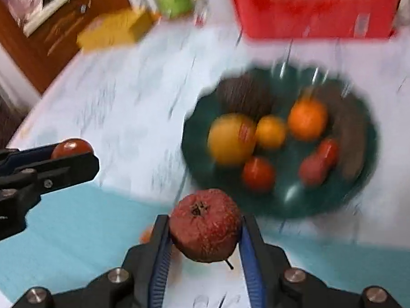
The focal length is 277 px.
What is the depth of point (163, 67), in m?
0.495
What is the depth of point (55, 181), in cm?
11.6
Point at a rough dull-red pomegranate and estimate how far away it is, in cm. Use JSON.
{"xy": [206, 231], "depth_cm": 10.3}
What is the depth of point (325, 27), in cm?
39.4
